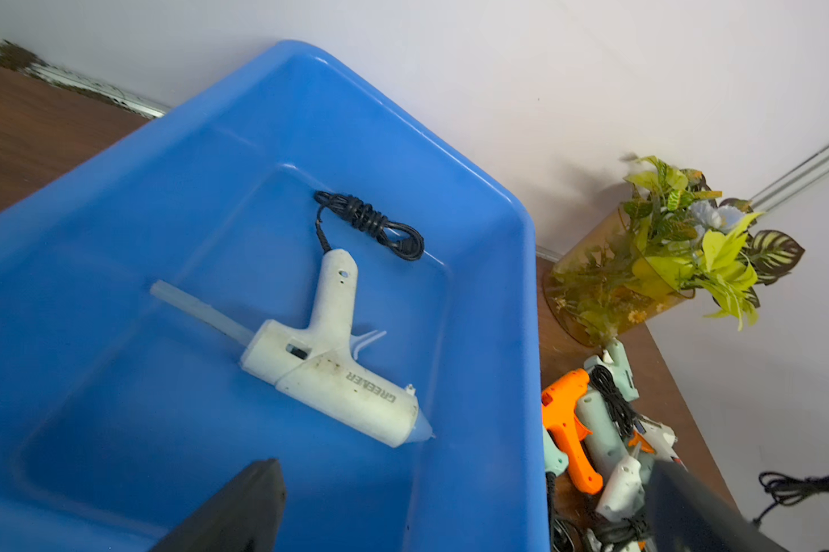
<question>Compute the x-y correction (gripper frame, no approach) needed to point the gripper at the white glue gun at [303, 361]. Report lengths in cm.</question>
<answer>The in-plane displacement from the gripper axis to the white glue gun at [303, 361] amounts to 11.3 cm left and 10.6 cm down.</answer>
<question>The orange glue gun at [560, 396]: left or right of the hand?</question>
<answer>The answer is right.</answer>
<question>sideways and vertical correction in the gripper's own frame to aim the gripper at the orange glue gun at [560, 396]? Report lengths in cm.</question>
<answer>It's 12.2 cm right and 25.8 cm down in the gripper's frame.</answer>
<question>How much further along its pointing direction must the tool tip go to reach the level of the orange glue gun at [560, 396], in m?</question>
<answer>Close to 0.267 m.</answer>
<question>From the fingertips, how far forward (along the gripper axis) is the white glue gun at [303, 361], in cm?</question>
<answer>Something like 15.4 cm.</answer>
